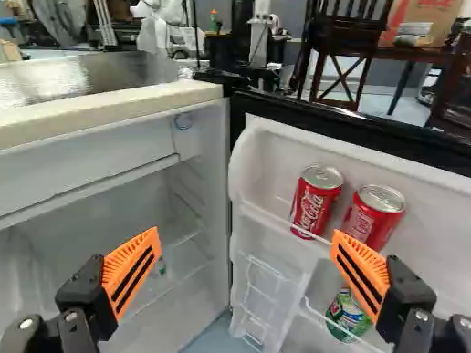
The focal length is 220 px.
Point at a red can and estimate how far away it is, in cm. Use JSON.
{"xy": [319, 188], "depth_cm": 26.6}
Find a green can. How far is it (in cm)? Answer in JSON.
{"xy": [345, 311], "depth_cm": 34.6}
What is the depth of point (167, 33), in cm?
203.2
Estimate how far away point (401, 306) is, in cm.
10.9
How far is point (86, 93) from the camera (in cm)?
26.7
